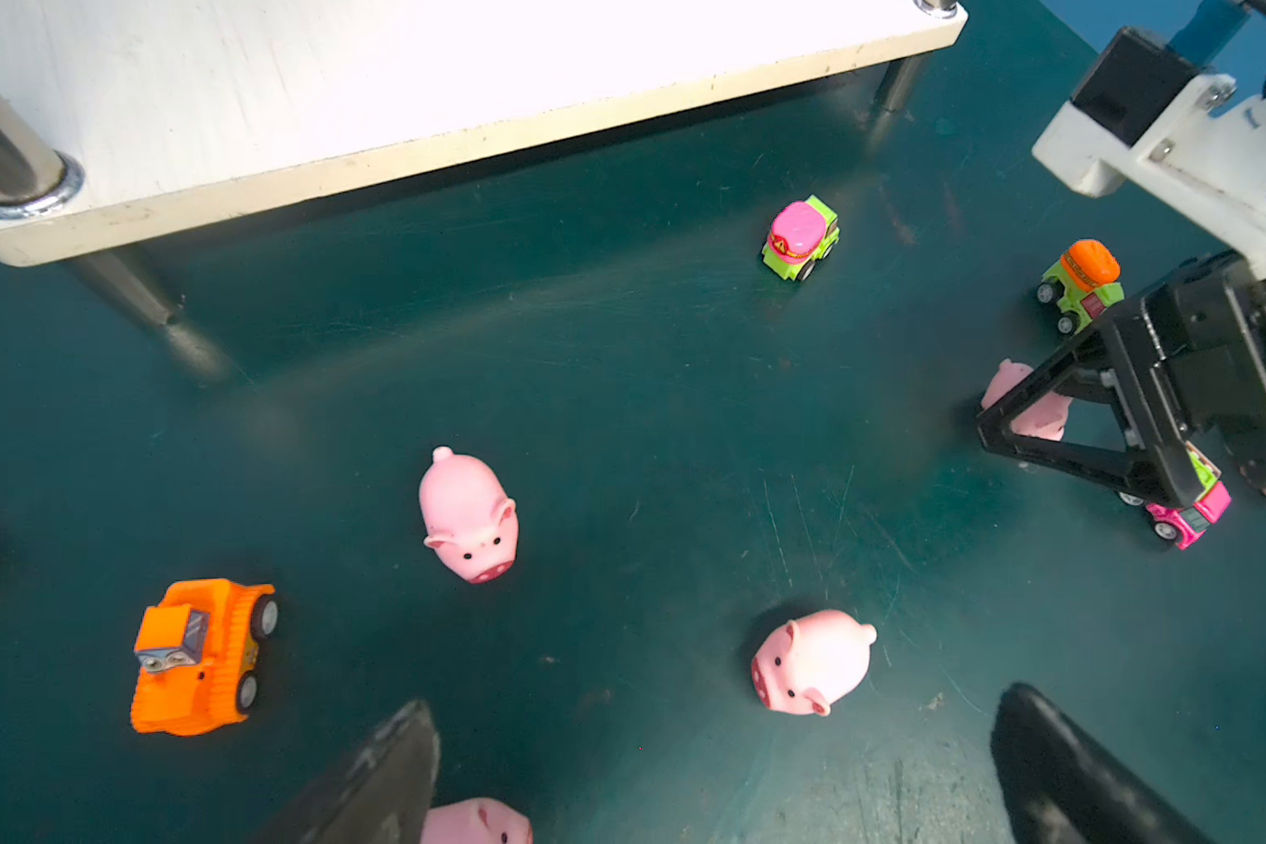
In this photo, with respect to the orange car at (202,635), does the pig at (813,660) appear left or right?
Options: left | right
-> right
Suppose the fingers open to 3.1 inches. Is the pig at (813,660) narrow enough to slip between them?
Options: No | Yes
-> Yes
